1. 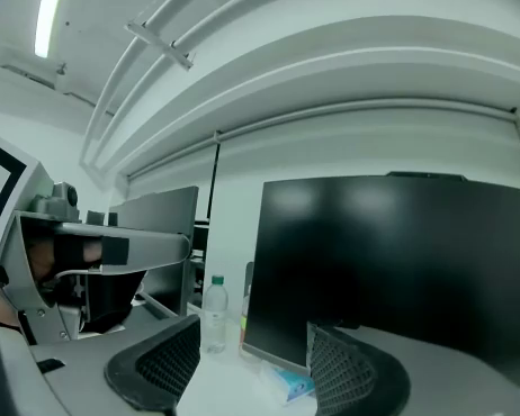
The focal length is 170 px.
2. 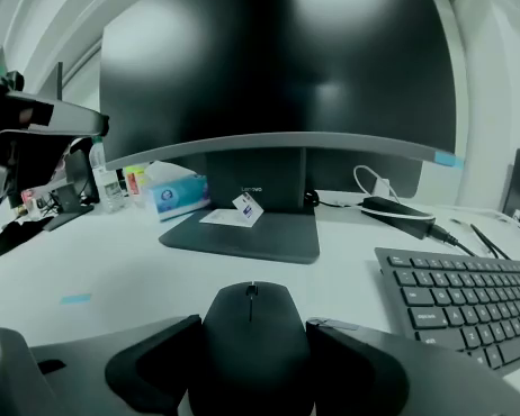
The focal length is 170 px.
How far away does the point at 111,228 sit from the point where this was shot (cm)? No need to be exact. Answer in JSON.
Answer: {"result_cm": 27}
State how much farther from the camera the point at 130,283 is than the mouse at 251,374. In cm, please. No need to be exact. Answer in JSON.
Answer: {"result_cm": 8}
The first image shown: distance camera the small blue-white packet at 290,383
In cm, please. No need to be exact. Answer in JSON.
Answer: {"result_cm": 20}
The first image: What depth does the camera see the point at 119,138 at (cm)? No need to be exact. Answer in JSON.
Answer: {"result_cm": 154}
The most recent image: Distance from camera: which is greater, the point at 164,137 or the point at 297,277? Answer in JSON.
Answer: {"result": "point at 164,137"}
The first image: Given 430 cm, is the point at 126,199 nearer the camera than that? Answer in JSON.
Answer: {"result": true}
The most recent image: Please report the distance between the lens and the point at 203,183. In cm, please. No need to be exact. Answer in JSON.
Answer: {"result_cm": 33}
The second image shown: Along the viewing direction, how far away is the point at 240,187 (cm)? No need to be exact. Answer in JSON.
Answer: {"result_cm": 28}
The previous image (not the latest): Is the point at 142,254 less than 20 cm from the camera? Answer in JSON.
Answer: {"result": true}
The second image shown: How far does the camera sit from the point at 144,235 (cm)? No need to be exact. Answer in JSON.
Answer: {"result_cm": 24}
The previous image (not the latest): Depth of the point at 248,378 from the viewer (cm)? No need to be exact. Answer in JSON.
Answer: {"result_cm": 26}
